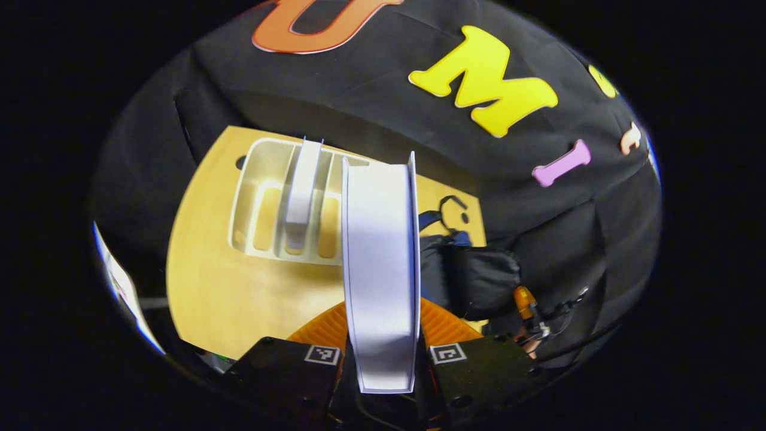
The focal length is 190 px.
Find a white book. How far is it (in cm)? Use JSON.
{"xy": [379, 195], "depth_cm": 10.1}
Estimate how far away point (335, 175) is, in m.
0.416
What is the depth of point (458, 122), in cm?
41.7
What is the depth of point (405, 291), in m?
0.092
